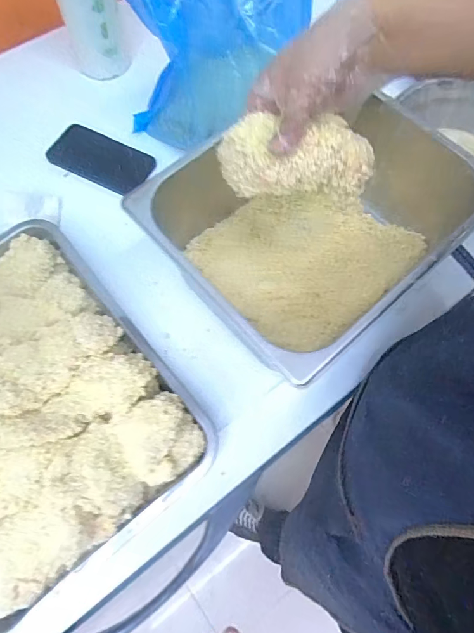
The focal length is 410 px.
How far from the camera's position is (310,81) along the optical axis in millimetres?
328

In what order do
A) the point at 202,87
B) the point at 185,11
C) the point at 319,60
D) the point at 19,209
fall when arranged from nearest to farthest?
the point at 319,60, the point at 185,11, the point at 202,87, the point at 19,209

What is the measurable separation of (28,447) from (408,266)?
1.523 ft

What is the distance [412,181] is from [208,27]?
0.313 meters

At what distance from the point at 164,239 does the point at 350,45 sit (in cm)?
23.3

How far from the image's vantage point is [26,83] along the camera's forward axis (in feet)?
2.221

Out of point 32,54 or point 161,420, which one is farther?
point 32,54

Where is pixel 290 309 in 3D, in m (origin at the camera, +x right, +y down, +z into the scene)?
(0.066, -0.008, 0.500)

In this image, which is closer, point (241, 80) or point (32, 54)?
point (241, 80)

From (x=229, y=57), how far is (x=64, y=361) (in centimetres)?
40.1

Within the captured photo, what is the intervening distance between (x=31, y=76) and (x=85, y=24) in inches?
5.43

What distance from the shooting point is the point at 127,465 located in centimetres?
40.3

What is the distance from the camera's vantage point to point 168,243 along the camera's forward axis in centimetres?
39.9

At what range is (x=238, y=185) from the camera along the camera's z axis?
0.383 meters

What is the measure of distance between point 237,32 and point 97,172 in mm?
279

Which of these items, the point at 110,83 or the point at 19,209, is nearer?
the point at 19,209

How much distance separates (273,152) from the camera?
35.6 centimetres

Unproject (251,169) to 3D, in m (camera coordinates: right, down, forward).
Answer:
(0.013, -0.133, 0.368)

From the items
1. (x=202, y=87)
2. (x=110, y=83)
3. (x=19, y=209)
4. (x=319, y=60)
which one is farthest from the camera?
(x=110, y=83)

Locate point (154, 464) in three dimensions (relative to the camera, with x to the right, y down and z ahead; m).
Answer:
(-0.081, 0.146, 0.402)

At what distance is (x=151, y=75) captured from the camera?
0.680 metres

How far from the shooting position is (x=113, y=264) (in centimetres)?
55.1

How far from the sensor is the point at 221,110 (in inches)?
21.11
